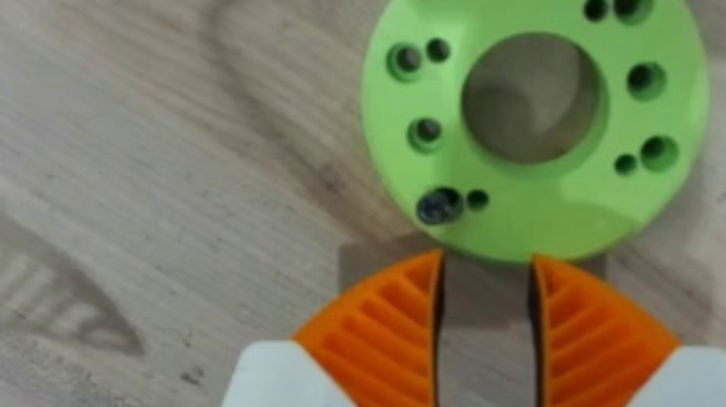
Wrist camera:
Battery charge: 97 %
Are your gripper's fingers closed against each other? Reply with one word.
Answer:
No
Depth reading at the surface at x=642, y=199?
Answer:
183 millimeters
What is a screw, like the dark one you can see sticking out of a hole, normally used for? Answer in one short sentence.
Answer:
It is normally used to fasten parts together.
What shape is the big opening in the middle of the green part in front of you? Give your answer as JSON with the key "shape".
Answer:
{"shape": "circle"}
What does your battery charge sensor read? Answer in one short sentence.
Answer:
My battery charge reads 97 %.
